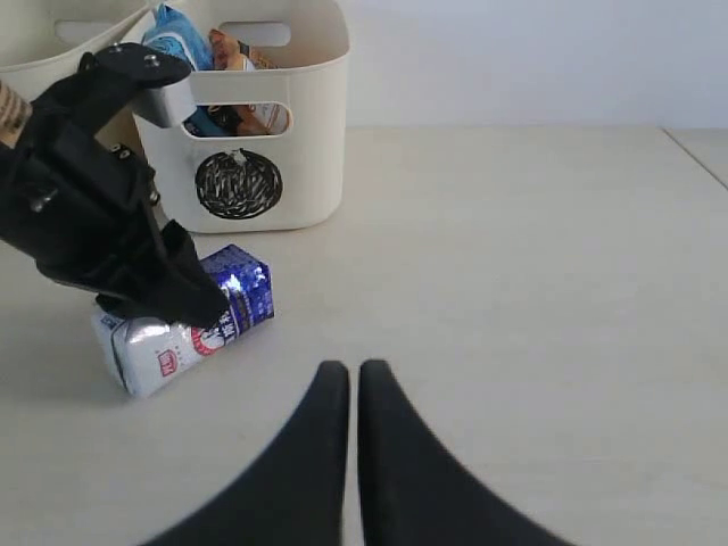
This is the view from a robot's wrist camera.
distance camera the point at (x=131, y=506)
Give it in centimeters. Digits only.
28.2
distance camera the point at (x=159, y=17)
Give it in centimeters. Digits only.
51.6
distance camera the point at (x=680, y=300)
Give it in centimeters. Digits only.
41.2
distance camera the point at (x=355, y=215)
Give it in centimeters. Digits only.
50.7
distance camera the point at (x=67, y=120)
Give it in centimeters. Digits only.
24.9
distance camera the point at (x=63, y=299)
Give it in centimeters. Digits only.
41.0
